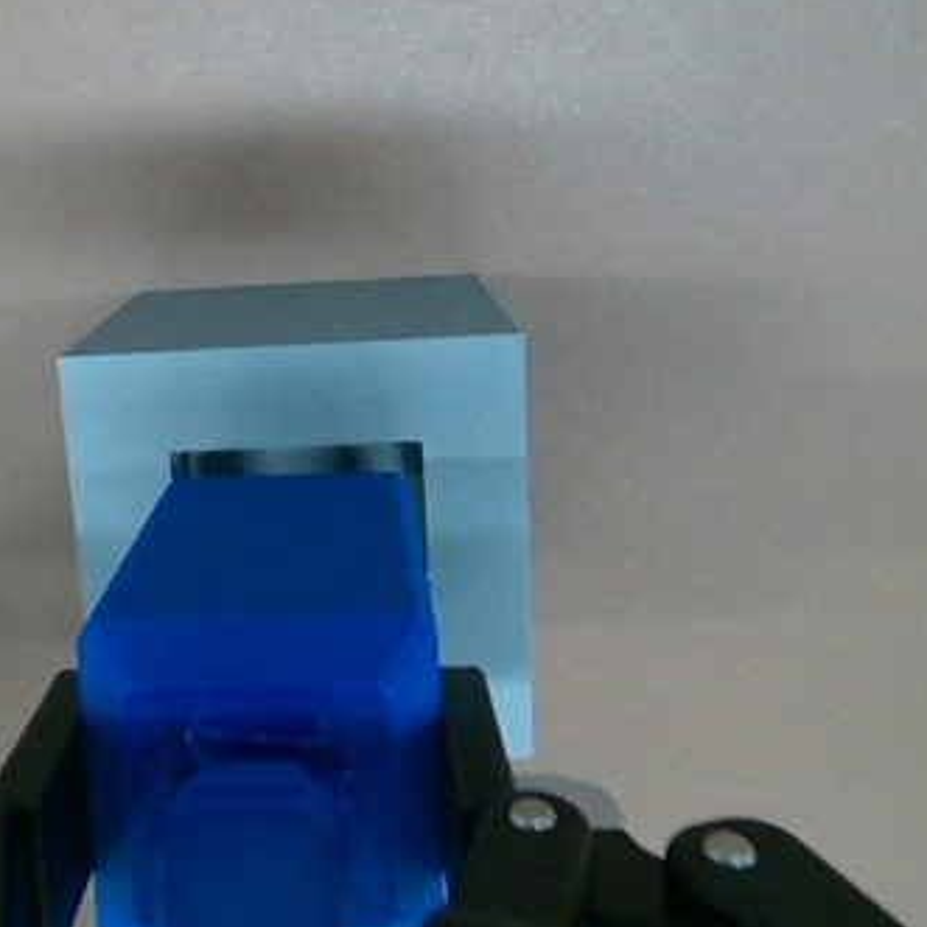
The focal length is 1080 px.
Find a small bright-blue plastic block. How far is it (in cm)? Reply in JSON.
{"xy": [267, 729], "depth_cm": 13.5}
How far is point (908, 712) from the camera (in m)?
0.302
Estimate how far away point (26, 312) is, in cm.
28.3
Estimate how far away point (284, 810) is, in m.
0.125
